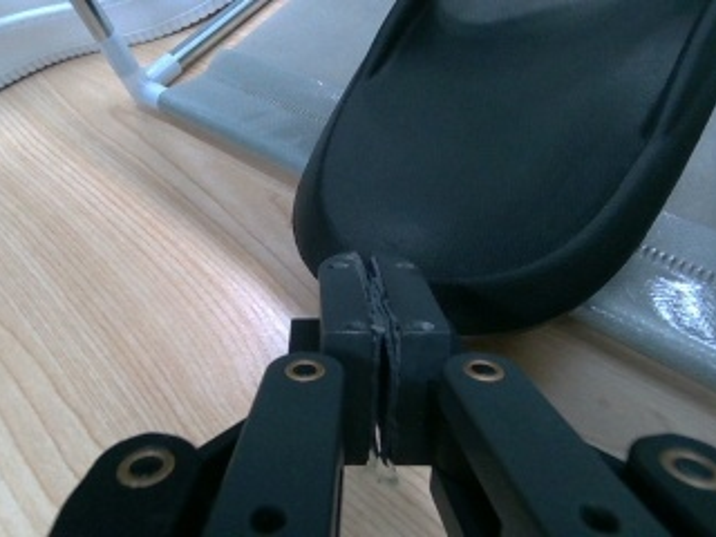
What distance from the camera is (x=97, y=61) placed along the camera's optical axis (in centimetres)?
26.3

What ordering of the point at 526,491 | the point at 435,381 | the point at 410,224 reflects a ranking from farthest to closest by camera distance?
the point at 410,224
the point at 435,381
the point at 526,491

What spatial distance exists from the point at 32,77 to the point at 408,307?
0.965ft

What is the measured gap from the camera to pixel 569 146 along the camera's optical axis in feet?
0.404

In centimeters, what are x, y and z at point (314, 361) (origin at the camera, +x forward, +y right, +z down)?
(7.3, -0.7, 1.4)

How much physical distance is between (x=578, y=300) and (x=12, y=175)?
0.807 ft

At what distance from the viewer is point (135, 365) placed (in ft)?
0.502

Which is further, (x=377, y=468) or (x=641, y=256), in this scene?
(x=641, y=256)

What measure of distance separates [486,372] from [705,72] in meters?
0.100

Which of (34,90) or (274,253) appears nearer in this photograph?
(274,253)

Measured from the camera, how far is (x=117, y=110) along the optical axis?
233 mm

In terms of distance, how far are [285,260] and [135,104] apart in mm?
134

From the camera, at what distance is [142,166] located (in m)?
0.206

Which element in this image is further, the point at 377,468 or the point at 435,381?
the point at 377,468

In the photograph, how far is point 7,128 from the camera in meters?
0.243

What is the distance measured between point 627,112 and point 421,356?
0.297 ft

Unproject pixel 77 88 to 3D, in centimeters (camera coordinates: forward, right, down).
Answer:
(25.2, -15.2, -9.7)

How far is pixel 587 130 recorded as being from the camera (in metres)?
0.124

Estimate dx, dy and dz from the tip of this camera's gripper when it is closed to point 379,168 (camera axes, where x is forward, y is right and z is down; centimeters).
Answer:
(0.3, 0.4, -3.0)

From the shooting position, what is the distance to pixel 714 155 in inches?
6.13

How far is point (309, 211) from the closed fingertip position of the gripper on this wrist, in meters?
0.025

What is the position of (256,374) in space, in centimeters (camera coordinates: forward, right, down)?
(14.4, -3.1, 3.2)

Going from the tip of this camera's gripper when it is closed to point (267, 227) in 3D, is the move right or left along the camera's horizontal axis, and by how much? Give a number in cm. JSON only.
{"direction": "left", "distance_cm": 3.4}

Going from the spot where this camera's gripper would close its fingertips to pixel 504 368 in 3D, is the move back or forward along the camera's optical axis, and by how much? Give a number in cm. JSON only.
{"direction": "back", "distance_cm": 3.8}

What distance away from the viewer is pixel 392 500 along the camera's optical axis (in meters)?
0.119

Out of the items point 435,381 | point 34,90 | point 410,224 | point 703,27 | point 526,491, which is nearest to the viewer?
point 526,491

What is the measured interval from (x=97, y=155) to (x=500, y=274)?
0.200 metres
